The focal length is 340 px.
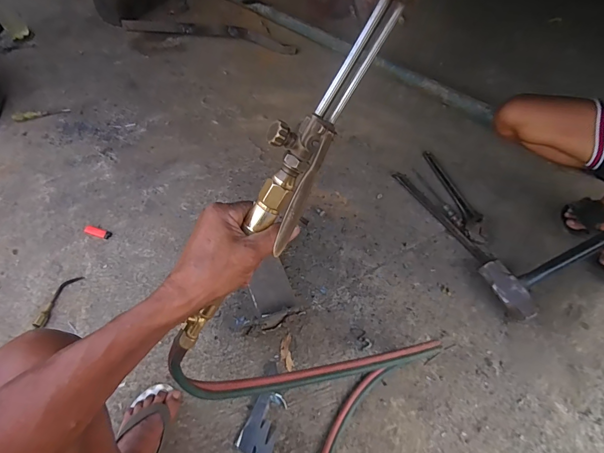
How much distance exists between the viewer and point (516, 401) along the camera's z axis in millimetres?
819

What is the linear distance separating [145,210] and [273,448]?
0.70m

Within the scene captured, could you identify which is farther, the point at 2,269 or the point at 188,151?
the point at 188,151

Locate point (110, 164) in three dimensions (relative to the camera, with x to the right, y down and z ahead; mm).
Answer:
(-626, -203, 1058)

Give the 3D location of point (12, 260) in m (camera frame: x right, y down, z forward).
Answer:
(-0.782, 0.092, 0.850)

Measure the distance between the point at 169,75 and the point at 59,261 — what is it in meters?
0.85

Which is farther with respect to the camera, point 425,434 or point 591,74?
point 591,74

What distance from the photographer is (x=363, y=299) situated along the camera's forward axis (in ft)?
2.98

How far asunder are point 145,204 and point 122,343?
0.79 m

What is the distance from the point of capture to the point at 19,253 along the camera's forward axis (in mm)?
862

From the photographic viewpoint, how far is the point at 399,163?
1.18 meters

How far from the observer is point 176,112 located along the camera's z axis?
1.22 m

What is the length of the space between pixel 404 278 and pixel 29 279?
3.258 ft

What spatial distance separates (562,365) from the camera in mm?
877

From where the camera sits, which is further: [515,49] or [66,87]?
[515,49]

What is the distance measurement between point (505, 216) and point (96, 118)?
1.39m

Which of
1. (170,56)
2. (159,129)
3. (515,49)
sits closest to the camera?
(159,129)

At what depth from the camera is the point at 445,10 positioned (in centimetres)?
170.4

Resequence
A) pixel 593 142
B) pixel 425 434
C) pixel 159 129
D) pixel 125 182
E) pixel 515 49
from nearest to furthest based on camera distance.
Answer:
pixel 425 434, pixel 593 142, pixel 125 182, pixel 159 129, pixel 515 49

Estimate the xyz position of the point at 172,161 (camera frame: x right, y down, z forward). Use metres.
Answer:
(-0.426, -0.211, 1.081)

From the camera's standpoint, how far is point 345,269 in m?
0.95

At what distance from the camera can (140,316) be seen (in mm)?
290

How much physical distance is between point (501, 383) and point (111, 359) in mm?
862
